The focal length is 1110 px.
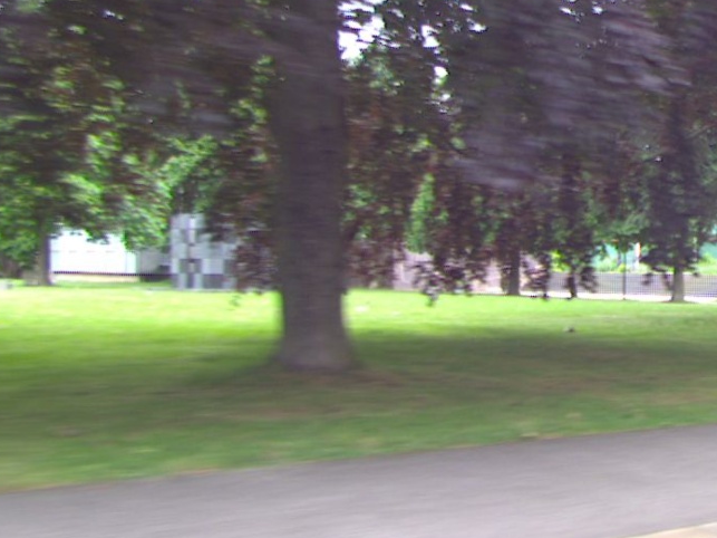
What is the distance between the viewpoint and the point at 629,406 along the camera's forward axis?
1019cm

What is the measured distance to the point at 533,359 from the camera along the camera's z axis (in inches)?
606

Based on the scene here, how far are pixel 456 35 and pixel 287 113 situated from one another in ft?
19.3

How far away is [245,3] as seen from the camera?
5.65 meters

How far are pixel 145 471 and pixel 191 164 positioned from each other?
8247mm

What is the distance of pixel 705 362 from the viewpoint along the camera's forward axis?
1489 centimetres

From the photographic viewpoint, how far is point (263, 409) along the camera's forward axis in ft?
33.9

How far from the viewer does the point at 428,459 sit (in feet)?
26.0

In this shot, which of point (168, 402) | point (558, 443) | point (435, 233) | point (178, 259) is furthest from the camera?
point (178, 259)

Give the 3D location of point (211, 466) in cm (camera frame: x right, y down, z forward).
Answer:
(-94, 127, 779)

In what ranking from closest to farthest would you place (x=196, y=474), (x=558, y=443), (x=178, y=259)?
1. (x=196, y=474)
2. (x=558, y=443)
3. (x=178, y=259)

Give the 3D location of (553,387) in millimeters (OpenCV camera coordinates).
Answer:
(2073, 1228, 11728)

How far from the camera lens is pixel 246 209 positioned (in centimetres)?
1645

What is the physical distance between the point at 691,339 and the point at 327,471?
14.0 meters

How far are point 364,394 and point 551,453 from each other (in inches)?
132

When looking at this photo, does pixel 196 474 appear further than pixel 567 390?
No

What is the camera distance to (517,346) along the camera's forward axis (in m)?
18.0

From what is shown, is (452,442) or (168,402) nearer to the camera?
(452,442)

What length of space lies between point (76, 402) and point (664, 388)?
226 inches

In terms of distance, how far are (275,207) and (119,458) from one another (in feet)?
15.9

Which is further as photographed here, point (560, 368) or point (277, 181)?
point (560, 368)

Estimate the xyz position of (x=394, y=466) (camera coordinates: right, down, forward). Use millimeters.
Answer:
(251, 1284, 7644)

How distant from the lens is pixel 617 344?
18.2m
